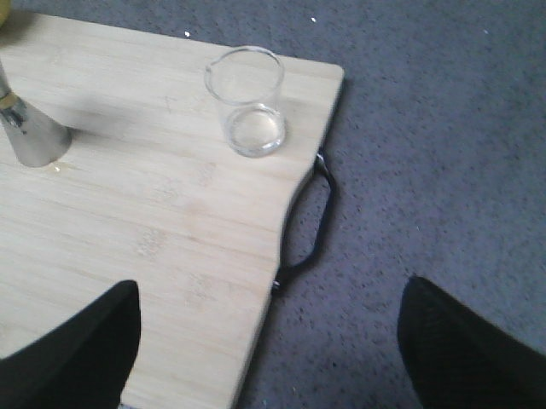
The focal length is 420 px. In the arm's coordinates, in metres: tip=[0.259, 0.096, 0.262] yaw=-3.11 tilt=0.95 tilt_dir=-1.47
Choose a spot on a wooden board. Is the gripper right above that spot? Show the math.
Wooden board: pixel (150, 202)
Spot straight below the gripper: (304, 392)
Error right in the picture ≈ -0.095 m
Error up in the picture ≈ 0.117 m
Picture right, in the arm's axes = (cos(yaw), sin(yaw)) = (cos(-3.11), sin(-3.11)) = (-1.000, -0.032)
Picture up, in the arm's axes = (-sin(yaw), cos(yaw)) = (0.032, -1.000)
Move = error right · picture right + error up · picture up = -0.095 · (-1.000, -0.032) + 0.117 · (0.032, -1.000) = (0.099, -0.114) m
New position = tip + move = (0.259, 0.096) + (0.099, -0.114) = (0.358, -0.018) m
Length of the move = √(0.099² + (-0.114)²) = 0.151 m
Lined up (within 0.02 m)? 0.151 ≥ 0.02, so no
